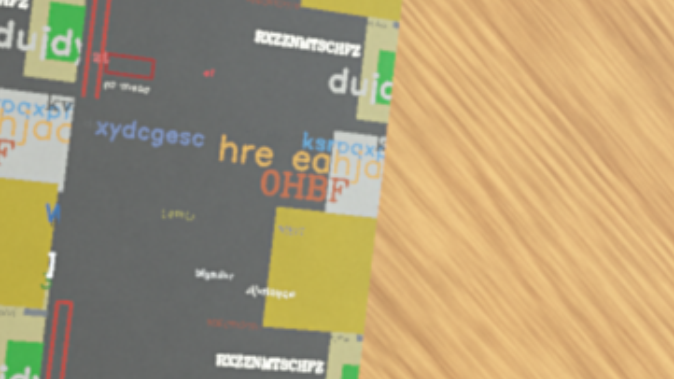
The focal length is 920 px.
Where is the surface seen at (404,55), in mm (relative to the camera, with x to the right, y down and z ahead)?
(16, -32, 217)

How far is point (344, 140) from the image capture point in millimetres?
205

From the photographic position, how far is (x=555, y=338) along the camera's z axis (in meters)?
0.226

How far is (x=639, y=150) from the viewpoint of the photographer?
0.229 m

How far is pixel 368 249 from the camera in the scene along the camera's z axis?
0.207 metres

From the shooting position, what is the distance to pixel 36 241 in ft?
0.639

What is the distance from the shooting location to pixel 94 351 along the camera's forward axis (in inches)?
7.78

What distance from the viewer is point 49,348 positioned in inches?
7.72

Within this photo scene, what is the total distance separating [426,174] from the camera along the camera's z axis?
21.9 centimetres

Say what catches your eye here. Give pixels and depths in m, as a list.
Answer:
- book (70, 180): 0.196 m

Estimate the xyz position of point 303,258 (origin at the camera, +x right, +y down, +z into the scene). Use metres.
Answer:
(-0.007, 0.015, 0.205)
